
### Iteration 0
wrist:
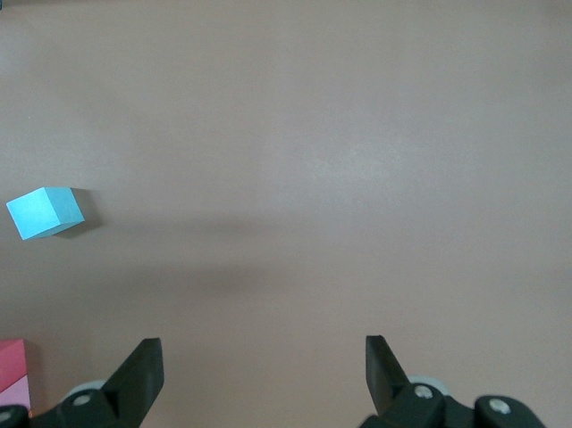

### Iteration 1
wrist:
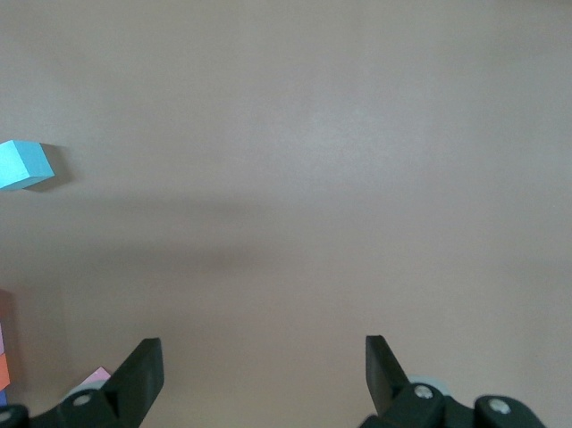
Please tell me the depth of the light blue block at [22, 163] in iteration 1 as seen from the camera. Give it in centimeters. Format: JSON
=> {"value_cm": 51.2}
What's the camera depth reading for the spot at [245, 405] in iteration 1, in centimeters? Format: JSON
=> {"value_cm": 64.4}
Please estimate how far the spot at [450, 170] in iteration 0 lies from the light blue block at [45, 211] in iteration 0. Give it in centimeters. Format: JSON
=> {"value_cm": 61.2}
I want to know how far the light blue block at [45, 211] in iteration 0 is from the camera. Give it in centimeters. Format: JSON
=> {"value_cm": 49.2}
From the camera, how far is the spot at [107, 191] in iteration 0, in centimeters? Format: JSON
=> {"value_cm": 55.1}
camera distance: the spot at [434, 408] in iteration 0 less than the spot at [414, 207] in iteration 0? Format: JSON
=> {"value": true}
